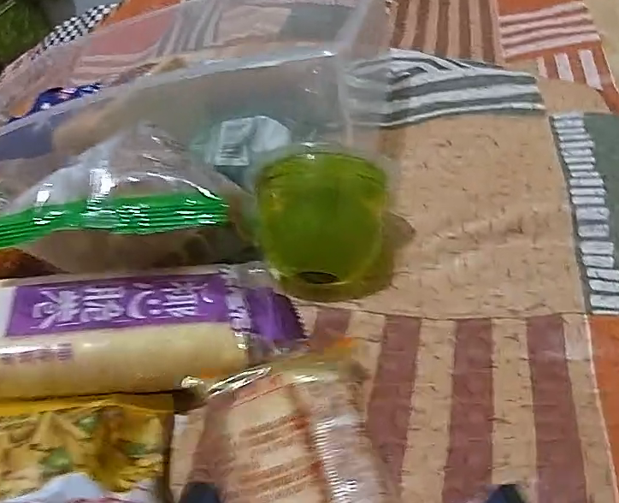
Q: Need depth of the point at [368, 41] from the camera.
A: 217 mm
Q: Need depth of the point at [395, 270] from the camera.
A: 190 mm
Q: Need depth of the point at [11, 209] from the camera.
A: 154 mm
Q: Need depth of the point at [122, 16] from the camera.
A: 687 mm
Q: Need depth of the point at [451, 156] from the camera.
A: 231 mm
